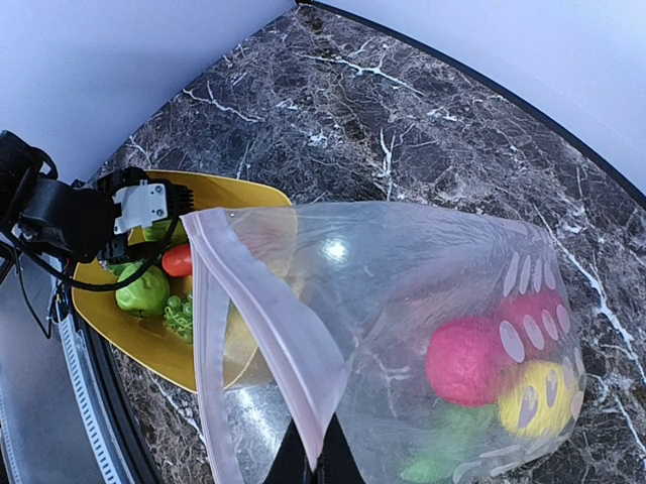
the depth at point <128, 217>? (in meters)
I'd estimate 0.315m.
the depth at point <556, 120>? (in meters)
I'd estimate 0.382m.
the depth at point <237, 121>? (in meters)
I'd estimate 0.567m.
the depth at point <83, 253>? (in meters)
I'd estimate 0.243m.
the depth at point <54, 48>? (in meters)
I'd estimate 0.483m.
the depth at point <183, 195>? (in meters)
I'd estimate 0.335m.
